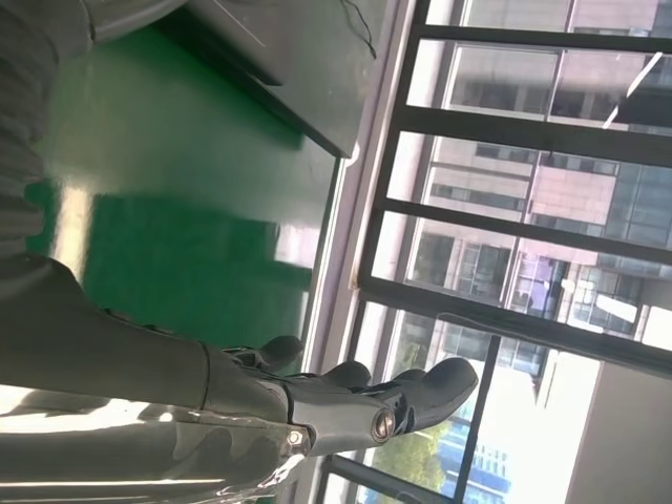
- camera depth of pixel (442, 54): 2.51 m
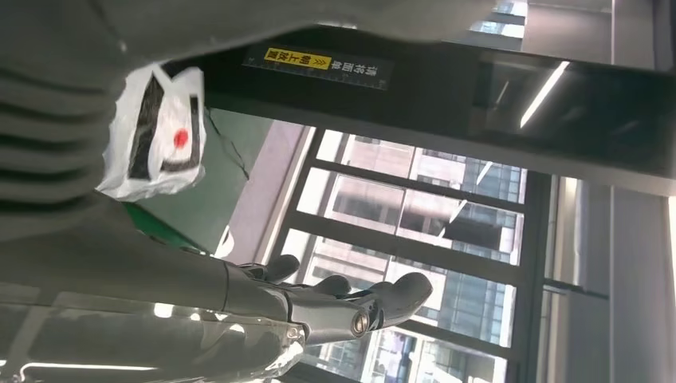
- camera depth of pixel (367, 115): 0.40 m
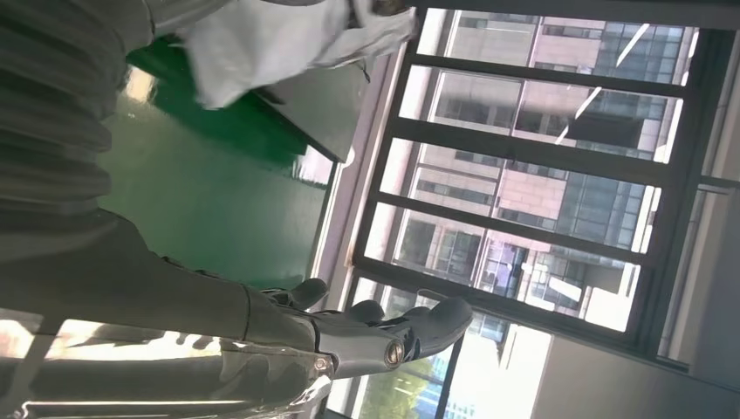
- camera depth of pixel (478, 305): 2.28 m
